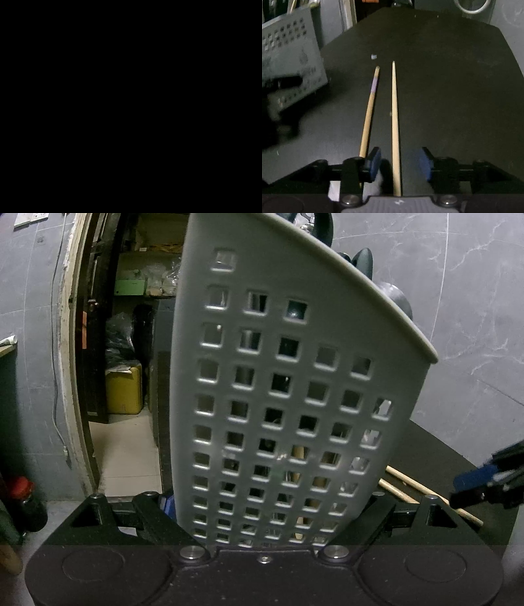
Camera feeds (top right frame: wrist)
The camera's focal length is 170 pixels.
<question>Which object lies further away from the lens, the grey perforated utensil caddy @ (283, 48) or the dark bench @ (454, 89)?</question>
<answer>dark bench</answer>
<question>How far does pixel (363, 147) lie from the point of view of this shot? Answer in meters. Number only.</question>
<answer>0.196</answer>
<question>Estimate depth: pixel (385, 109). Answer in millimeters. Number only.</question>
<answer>239</answer>
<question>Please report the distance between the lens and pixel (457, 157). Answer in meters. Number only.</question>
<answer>0.182</answer>
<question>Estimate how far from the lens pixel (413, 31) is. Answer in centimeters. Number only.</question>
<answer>42.8</answer>
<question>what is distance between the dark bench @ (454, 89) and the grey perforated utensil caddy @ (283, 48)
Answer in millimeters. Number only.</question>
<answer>269</answer>
